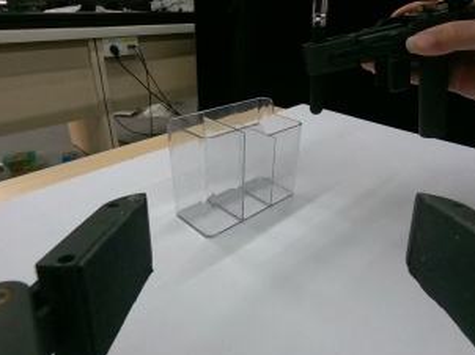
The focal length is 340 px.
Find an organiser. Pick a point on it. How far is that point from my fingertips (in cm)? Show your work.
Where the fingertips would meet: at (282, 211), depth ~ 11.4 cm
Organiser: at (233, 140), depth ~ 29.1 cm
Ahead = object depth - fingertip depth = 29.1 - 11.4 = 17.7 cm
Right of the fingertips ~ -2.6 cm
Down from the fingertips ~ -4.8 cm
Distance = sqrt(ahead**2 + right**2 + down**2) = sqrt(17.7**2 + (-2.6)**2 + (-4.8)**2) = 18.5 cm
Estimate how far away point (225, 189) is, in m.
0.31
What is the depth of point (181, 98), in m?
1.94
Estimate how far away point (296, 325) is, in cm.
24.2
